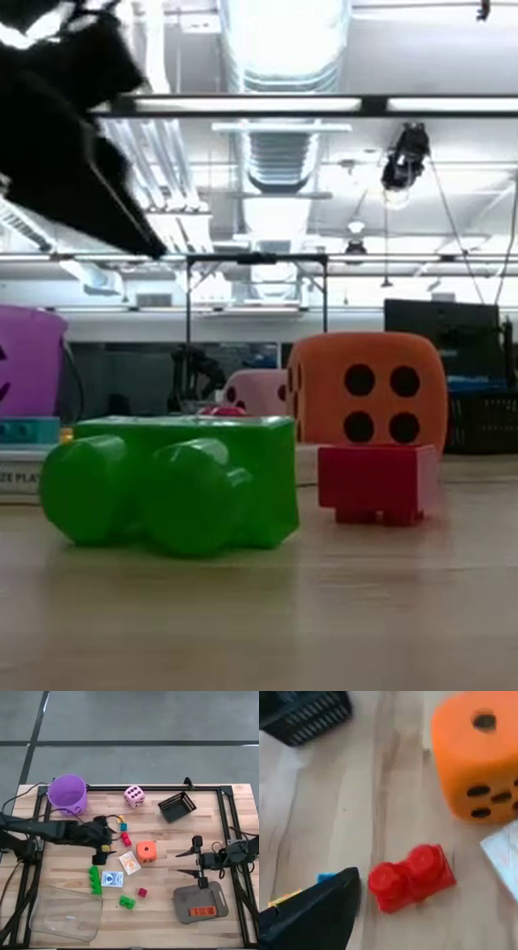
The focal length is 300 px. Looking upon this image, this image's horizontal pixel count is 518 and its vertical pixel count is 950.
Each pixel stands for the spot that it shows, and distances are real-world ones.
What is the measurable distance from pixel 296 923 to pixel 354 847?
0.726 feet

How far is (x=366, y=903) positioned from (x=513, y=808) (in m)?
0.146

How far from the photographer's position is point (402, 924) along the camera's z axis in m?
0.243

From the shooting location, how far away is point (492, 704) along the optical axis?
8.14 inches

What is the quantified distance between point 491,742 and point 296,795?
228 millimetres

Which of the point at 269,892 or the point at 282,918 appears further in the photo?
the point at 269,892

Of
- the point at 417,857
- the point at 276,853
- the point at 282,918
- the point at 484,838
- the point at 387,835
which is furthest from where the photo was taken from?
the point at 276,853

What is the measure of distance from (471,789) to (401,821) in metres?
0.094

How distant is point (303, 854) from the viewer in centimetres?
30.9

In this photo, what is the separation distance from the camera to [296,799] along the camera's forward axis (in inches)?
13.60

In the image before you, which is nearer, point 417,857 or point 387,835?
point 417,857

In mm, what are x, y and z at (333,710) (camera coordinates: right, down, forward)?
(-60, -123, 355)

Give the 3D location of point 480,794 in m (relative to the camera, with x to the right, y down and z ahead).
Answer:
(0.067, -0.019, 0.213)

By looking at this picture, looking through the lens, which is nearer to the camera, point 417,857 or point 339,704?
point 417,857

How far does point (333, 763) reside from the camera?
0.351 metres

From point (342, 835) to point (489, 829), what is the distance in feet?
0.455

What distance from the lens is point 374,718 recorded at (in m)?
0.361

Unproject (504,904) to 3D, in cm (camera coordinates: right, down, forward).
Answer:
(8.8, 6.4, 22.0)

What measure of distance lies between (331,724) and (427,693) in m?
0.117

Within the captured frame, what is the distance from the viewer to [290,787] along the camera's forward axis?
0.357 m

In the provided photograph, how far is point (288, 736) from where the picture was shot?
36.2 centimetres

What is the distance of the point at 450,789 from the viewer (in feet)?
0.702

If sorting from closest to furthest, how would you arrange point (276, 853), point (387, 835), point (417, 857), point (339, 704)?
1. point (417, 857)
2. point (387, 835)
3. point (276, 853)
4. point (339, 704)
